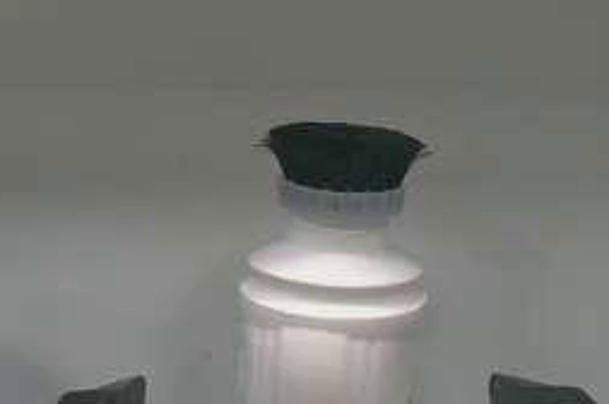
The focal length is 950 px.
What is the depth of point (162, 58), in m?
0.252
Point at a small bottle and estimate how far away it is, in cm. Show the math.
Position in the image: (335, 299)
Edges: (241, 304), (424, 304)
Apparent size = 424 − 241 = 183 px
Physical size ≈ 3.7 cm
Depth = focal length × physical size ÷ apparent size = 950 × 3.7 ÷ 183 = 19.2 cm
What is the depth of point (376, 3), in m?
0.251
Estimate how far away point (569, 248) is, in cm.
26.2
